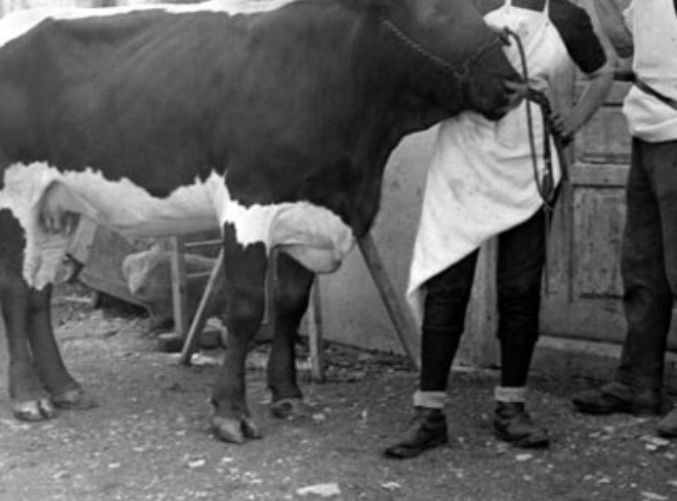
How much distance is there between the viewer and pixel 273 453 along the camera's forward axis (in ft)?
15.8

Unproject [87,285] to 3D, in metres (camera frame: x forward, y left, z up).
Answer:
(8.36, 1.56, -0.21)

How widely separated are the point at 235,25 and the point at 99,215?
1.03 m

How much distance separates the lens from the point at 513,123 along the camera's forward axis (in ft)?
15.2

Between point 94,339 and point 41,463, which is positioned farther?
point 94,339

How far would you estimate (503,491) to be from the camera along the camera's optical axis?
4357 mm

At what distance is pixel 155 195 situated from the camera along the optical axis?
5.33m

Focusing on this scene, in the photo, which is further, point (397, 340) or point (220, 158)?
point (397, 340)

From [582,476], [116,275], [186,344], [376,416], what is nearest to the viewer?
[582,476]

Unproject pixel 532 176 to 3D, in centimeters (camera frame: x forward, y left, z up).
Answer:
(465, -69, 26)

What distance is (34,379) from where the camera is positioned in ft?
18.1

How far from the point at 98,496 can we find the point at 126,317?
135 inches

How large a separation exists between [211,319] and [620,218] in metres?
2.38

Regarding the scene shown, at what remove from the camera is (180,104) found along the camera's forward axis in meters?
5.21

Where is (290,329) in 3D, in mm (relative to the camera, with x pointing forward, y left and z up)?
(5355, 191, -316)

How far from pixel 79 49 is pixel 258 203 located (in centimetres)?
126

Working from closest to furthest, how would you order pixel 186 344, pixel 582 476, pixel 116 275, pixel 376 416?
pixel 582 476
pixel 376 416
pixel 186 344
pixel 116 275

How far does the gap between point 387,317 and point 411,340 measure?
57cm

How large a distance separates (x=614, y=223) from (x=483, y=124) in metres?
1.42

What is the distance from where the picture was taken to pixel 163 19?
5522 millimetres

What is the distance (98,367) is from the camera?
649 cm

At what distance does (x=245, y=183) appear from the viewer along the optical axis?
16.2 feet

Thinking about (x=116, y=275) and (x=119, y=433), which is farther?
(x=116, y=275)
